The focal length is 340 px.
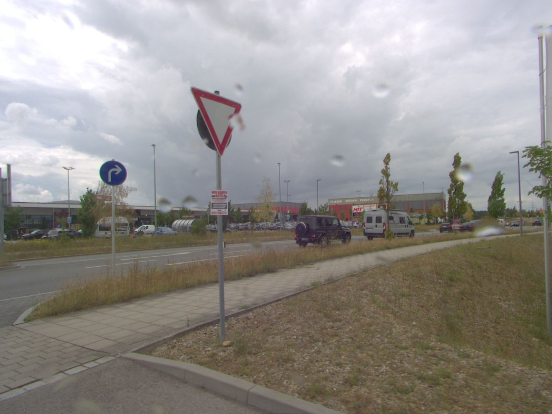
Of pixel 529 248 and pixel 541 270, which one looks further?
pixel 529 248

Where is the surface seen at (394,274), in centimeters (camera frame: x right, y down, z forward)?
(298, 163, 846)

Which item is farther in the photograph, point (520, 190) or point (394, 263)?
point (520, 190)

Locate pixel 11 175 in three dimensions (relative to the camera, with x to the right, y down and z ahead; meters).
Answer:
(-13.67, -1.55, 17.77)

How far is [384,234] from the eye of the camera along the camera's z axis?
21767 millimetres

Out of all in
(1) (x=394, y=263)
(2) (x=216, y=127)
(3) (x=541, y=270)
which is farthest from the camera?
(3) (x=541, y=270)

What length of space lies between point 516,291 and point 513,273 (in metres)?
2.14

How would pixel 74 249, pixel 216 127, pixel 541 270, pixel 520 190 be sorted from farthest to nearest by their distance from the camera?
pixel 520 190, pixel 74 249, pixel 541 270, pixel 216 127

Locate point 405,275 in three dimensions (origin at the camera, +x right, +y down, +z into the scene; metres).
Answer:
(3.21, 1.61, 8.28)

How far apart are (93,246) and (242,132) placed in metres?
21.8

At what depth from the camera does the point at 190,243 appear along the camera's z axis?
84.9 feet

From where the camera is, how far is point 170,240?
2623cm

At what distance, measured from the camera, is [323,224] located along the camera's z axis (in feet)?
69.3

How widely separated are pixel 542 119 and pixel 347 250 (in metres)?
8.65

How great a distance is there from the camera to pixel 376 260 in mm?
12164

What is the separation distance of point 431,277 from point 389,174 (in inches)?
524

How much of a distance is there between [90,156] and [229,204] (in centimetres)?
3720

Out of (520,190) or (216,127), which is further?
(520,190)

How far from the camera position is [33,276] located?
10746 mm

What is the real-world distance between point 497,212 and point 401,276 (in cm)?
3538

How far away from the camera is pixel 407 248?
18522mm

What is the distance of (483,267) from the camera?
1236cm

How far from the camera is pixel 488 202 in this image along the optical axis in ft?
124
